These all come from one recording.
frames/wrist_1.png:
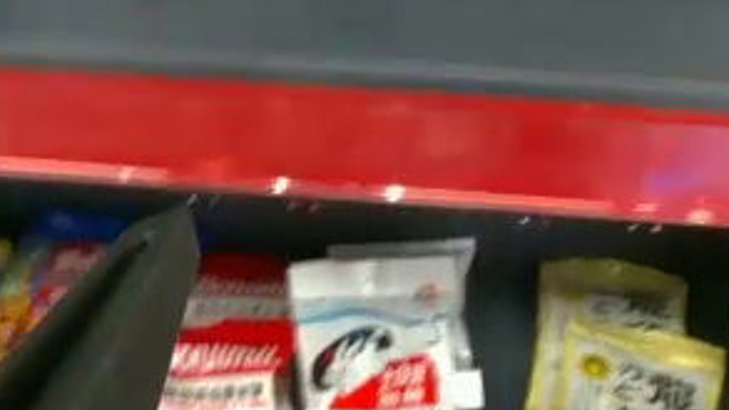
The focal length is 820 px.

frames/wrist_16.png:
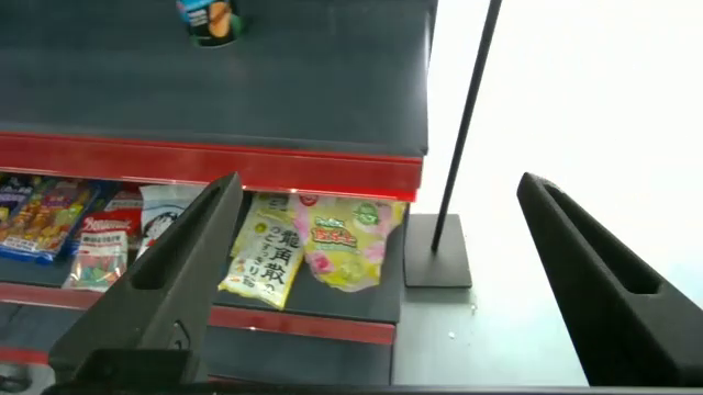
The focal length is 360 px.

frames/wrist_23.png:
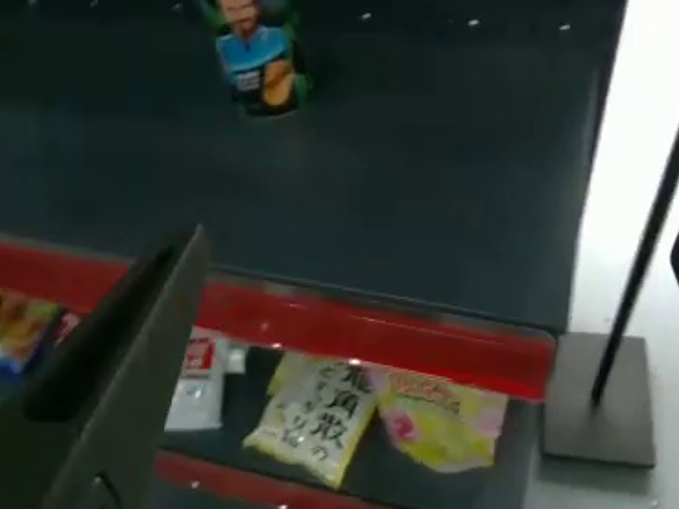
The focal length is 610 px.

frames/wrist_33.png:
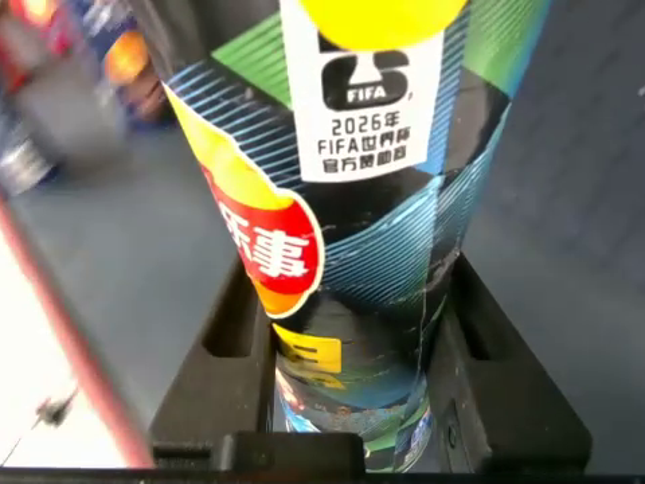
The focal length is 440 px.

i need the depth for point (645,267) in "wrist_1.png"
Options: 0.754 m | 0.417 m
0.754 m
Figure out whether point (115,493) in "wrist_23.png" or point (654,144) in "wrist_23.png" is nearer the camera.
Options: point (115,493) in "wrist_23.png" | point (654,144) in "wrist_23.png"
point (115,493) in "wrist_23.png"
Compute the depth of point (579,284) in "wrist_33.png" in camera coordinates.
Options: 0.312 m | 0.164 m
0.312 m
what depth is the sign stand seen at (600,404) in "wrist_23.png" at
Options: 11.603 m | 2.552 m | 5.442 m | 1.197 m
1.197 m
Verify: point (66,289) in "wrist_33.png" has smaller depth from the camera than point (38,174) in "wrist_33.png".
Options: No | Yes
Yes
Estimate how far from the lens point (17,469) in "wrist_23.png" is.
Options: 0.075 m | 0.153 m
0.075 m
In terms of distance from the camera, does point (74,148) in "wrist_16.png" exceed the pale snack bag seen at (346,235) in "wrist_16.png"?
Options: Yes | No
No
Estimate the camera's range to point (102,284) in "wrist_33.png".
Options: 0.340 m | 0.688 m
0.340 m
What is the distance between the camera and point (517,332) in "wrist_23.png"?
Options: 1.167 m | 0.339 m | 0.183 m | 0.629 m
0.339 m
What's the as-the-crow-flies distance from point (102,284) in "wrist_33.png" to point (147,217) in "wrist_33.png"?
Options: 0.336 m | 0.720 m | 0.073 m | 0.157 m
0.073 m
